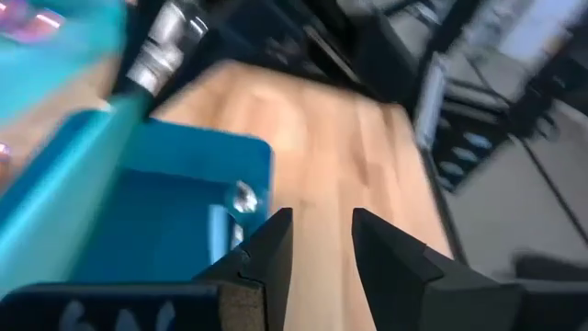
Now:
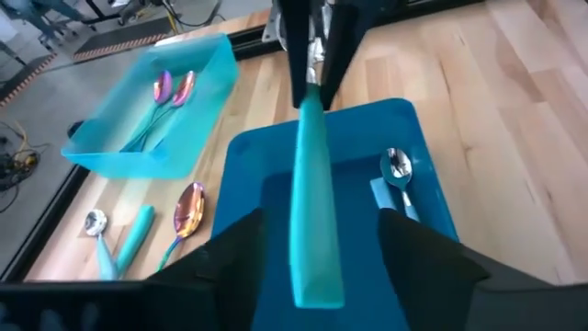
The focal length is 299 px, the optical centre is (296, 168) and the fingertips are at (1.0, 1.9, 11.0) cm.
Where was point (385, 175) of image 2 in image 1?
[227, 203]
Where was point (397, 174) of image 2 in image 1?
[237, 206]
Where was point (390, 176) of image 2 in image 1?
[231, 206]
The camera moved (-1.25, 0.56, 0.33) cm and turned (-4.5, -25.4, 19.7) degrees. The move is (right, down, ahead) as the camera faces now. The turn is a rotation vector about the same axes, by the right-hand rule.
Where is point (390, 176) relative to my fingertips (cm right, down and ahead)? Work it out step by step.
Match in image 1: (231, 206)
Lens distortion: small
With the camera's turn undone = (231, 206) rotated by (4.5, 25.4, -19.7) degrees = (376, 179)
Disparity in x = 376 − 390 = -14 px
Pixels from centre = 376 − 296 = 80 px
Depth = (focal length × move right − pixels from centre × move ahead) / disparity = (299 × (-1.25) − 80 × 0.33) / (-14) = (-373.75 − 26.4) / (-14) = -400.15 / (-14) = 28.6 cm
Right of the camera = (x − centre x) × depth / focal length = (390 − 296) × 28.6 / 299 = 9.0 cm
Down from the camera = (y − centre y) × depth / focal length = (176 − 168) × 28.6 / 299 = 0.8 cm
From the fingertips = (right, down, depth) − fingertips = (9.0, 0.8, 28.6) − (1.0, 1.9, 11.0) = (8.0, -1.1, 17.6) cm
Between the fingers? no
